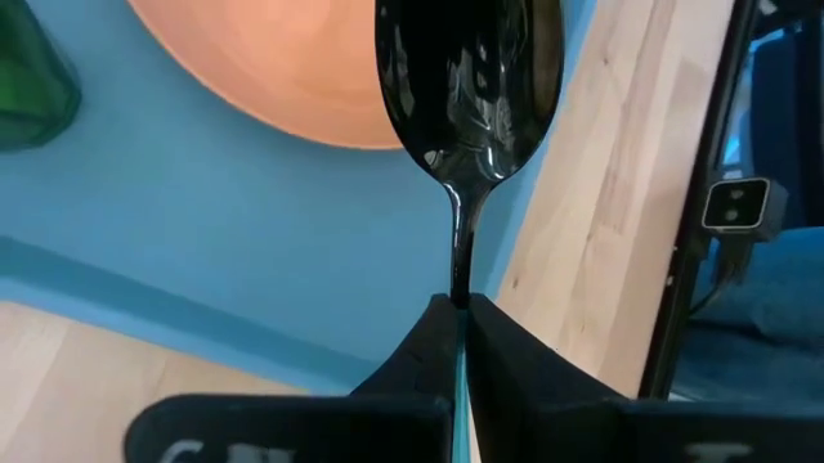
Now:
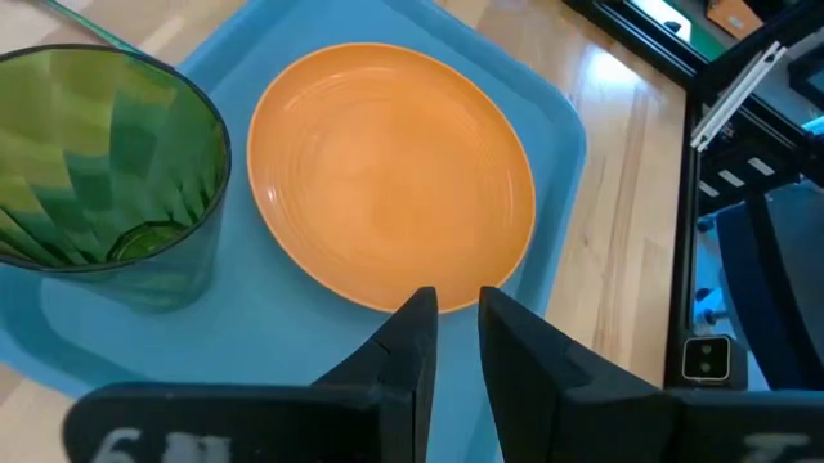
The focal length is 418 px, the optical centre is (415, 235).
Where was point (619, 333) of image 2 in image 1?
[634, 180]
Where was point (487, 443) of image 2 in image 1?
hidden
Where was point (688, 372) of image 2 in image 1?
[709, 221]
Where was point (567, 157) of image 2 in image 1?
out of view
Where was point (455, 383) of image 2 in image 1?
[428, 237]
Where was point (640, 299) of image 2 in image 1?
[665, 136]
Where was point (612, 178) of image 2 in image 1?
out of view
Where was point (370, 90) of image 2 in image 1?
out of view
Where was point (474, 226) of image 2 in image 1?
hidden
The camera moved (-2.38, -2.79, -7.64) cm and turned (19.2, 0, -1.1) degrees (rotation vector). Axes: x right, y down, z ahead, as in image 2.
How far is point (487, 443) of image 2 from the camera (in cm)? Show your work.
Match in image 1: hidden, so can't triangulate
Depth by eye ≈ 31.4 cm
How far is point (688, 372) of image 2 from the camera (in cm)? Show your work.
Match in image 1: (709, 221)
Lens distortion: small
Without the rotation = (709, 221) rotated by (-19.2, 0, 1.1) degrees = (722, 371)
Parallax in x = 722 - 688 = 34 px
Pixels from centre = 722 - 415 = 307 px
Depth = (focal length * move right - pixels from centre * move ahead) / parallax = (418 * (-2.38) - 307 * (-7.64)) / 34 = (-994.84 - (-2345.48)) / 34 = 1350.64 / 34 = 39.7 cm
